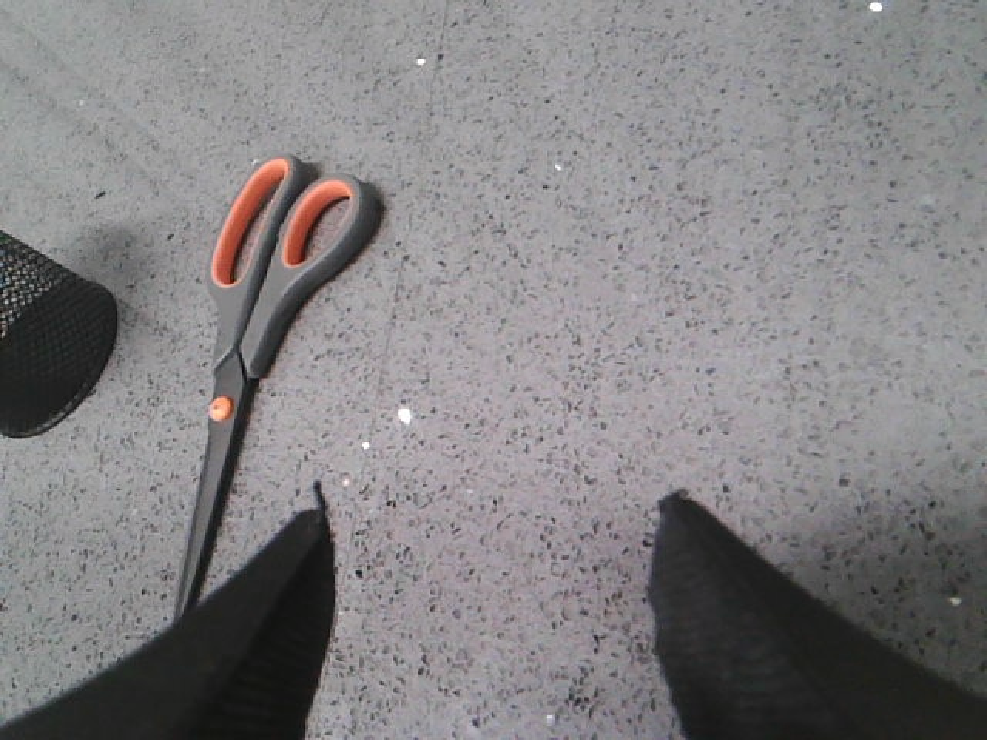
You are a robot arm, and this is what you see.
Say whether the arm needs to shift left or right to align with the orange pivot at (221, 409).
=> left
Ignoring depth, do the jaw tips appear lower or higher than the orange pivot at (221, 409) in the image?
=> lower
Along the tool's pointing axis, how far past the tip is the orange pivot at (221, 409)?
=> about 174 millimeters
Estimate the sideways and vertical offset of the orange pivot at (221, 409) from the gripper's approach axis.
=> left: 107 millimeters; down: 54 millimeters
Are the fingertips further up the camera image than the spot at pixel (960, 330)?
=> no
